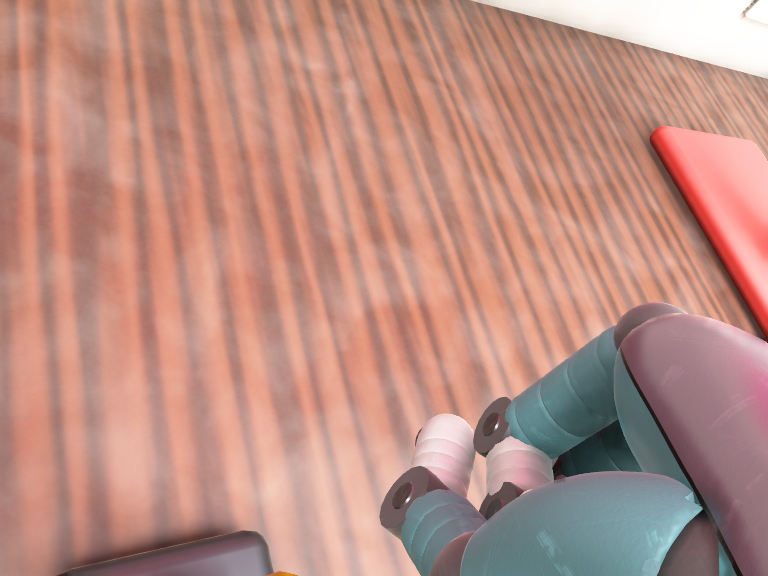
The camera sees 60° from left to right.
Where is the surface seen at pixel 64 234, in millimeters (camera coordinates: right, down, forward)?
(-169, -28, 351)

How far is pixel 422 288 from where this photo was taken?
44.9cm

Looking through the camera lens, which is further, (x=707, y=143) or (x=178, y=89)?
(x=707, y=143)

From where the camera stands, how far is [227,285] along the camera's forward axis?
14.98 inches

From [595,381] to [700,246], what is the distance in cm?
57.6

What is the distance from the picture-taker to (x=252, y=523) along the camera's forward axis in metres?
0.32

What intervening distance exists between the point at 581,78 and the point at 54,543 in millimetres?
655

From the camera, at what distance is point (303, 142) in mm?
470

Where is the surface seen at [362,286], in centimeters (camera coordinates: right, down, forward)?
(-1.4, -0.1, 42.6)

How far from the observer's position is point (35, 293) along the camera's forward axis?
32.8cm

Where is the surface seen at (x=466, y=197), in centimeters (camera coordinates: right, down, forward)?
(6.5, -7.1, 52.2)

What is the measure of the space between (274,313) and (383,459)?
0.10 meters

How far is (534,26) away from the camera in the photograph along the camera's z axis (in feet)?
2.40

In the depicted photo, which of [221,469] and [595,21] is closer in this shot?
[221,469]

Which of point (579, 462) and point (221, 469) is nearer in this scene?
point (579, 462)

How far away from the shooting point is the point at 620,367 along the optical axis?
0.406 ft

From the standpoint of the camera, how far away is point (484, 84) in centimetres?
62.1

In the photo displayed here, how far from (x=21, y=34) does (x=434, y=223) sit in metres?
0.29

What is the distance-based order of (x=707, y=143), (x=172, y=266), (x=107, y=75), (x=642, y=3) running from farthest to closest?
(x=642, y=3) → (x=707, y=143) → (x=107, y=75) → (x=172, y=266)

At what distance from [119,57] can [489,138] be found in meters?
0.30

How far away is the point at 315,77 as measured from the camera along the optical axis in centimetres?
51.3

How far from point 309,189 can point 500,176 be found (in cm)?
18.5

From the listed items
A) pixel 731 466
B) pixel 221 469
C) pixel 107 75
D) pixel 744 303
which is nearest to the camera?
pixel 731 466
